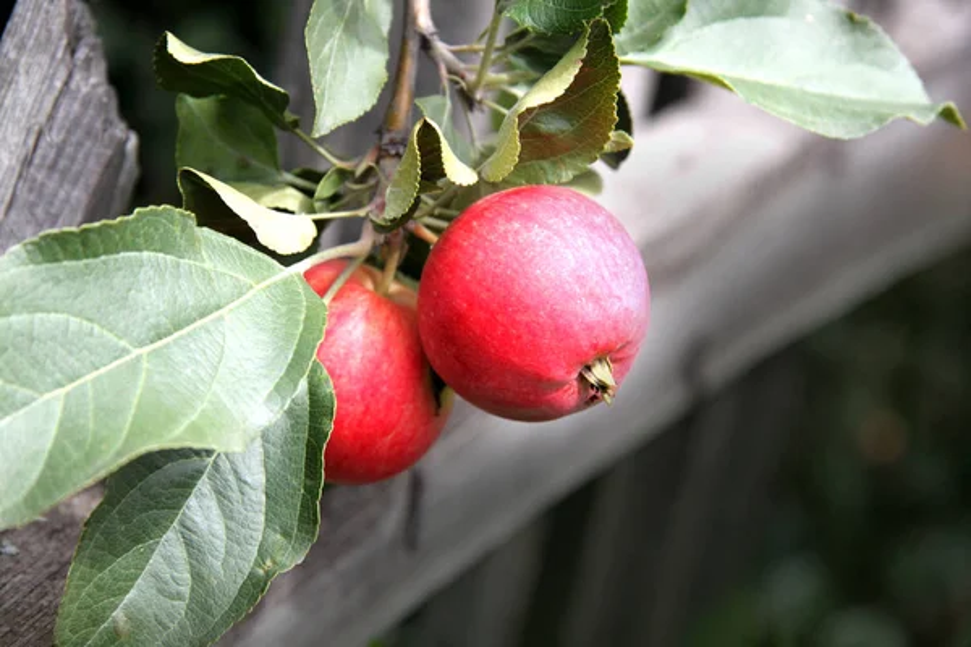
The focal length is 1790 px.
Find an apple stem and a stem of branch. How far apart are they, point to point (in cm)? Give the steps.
Apple stem: at (392, 261), depth ≈ 40.6 cm
Stem of branch: at (487, 52), depth ≈ 40.6 cm
Gap across the image ≈ 5.2 cm
Depth gap = 40.6 - 40.6 = 0.0 cm
Distance = sqrt(gap across the image^2 + depth gap^2) = sqrt(5.2^2 + 0.0^2) = 5.2 cm
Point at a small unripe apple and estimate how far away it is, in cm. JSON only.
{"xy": [533, 303], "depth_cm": 36.9}
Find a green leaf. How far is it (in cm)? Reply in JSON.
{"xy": [560, 117], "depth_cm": 38.2}
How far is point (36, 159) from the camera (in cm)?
40.7
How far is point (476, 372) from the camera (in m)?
0.378
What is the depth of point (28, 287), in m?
0.336
